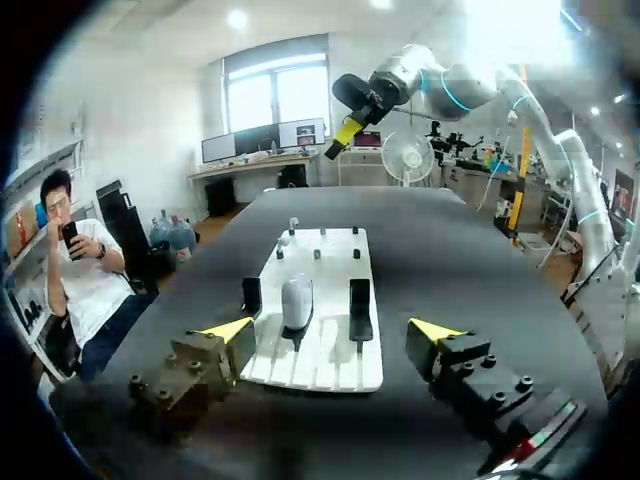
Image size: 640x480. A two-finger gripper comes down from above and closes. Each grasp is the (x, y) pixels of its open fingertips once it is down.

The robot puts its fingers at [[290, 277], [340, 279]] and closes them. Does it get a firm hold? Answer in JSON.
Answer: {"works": false, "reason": "misses"}

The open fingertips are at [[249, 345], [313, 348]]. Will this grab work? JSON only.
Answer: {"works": false, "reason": "misses"}

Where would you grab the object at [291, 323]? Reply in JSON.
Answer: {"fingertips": [[277, 305], [321, 310]]}

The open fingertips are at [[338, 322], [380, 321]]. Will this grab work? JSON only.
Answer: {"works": true}

